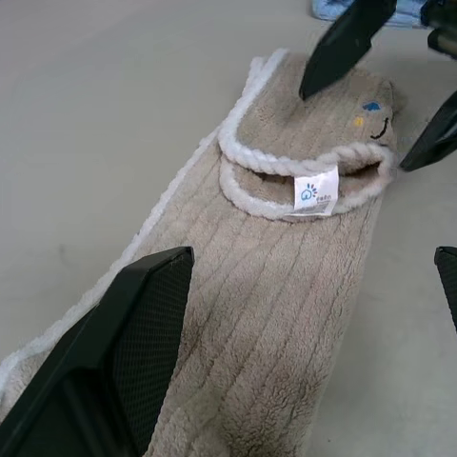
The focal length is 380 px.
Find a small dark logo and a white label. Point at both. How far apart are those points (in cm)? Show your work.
Small dark logo: pixel (382, 132), depth ≈ 23.4 cm
White label: pixel (317, 194), depth ≈ 19.6 cm
Difference across the image ≈ 6.2 cm
Depth difference = 23.4 - 19.6 = 3.8 cm
Straight-line distance = √(difference across the image² + depth difference²) = √(6.2² + 3.8²) = 7.3 cm
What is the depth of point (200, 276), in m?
0.175
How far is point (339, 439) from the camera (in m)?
0.142
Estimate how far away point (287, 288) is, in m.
0.174
